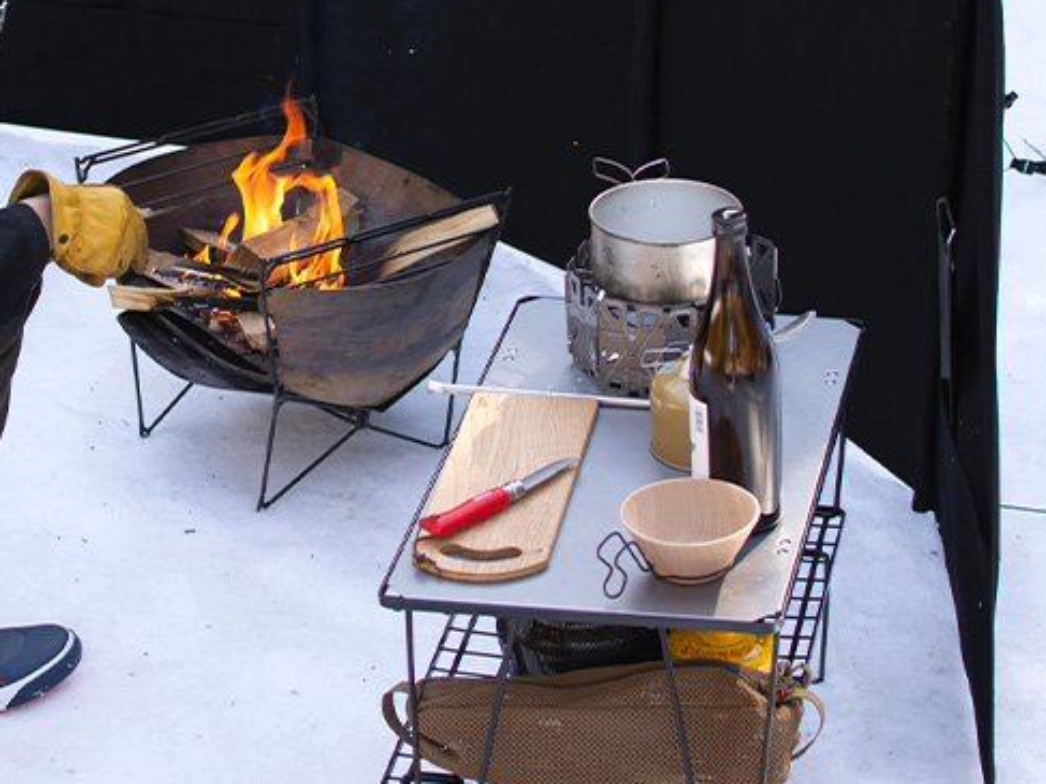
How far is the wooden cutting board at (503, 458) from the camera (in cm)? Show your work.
Opposite edges: (530, 394), (468, 582)
Real size ≈ 30.1 cm
Size in the image = sqrt((530 - 468)^2 + (582 - 394)^2) = 198 px
Focal length ≈ 1710 px
Distance from the camera = focal length * real size / size in the image = 1710 * 30.1 / 198 = 260.0 cm
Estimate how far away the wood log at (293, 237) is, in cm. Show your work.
Opposite edges: (227, 258), (357, 198)
Real size ≈ 34.0 cm
Size in the image = sqrt((357 - 227)^2 + (258 - 198)^2) = 143 px
Distance from the camera = focal length * real size / size in the image = 1710 * 34.0 / 143 = 406.6 cm
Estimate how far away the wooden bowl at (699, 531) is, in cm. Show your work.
Opposite edges: (620, 517), (760, 517)
Real size ≈ 19.6 cm
Size in the image = 760 - 620 = 140 px
Distance from the camera = focal length * real size / size in the image = 1710 * 19.6 / 140 = 239.4 cm
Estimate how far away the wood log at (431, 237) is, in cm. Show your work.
Opposite edges: (380, 263), (498, 213)
Real size ≈ 29.7 cm
Size in the image = sqrt((498 - 380)^2 + (263 - 213)^2) = 128 px
Distance from the camera = focal length * real size / size in the image = 1710 * 29.7 / 128 = 396.8 cm
